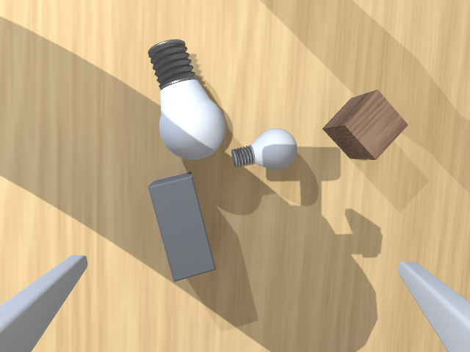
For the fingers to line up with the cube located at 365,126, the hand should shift three inches right.
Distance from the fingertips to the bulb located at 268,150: four inches.
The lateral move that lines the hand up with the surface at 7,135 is six inches left.
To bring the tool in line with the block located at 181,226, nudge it left.
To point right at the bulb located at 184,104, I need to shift one inch left and two inches up.
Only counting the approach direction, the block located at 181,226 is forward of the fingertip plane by three inches.
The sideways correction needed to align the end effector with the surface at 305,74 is two inches right.
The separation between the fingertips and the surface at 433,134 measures nine inches.
